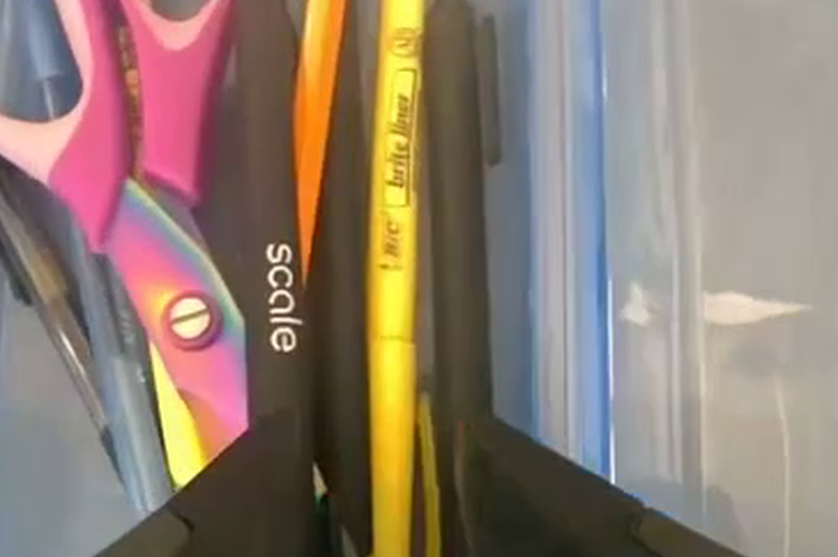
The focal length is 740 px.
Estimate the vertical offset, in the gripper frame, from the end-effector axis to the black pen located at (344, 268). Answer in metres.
0.022 metres up.
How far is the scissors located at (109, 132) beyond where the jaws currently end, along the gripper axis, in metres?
About 0.042 metres.
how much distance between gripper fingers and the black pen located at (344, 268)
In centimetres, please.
About 3.6 centimetres.
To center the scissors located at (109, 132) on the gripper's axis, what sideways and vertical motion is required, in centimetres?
4.7 centimetres to the left, then 4.3 centimetres up.
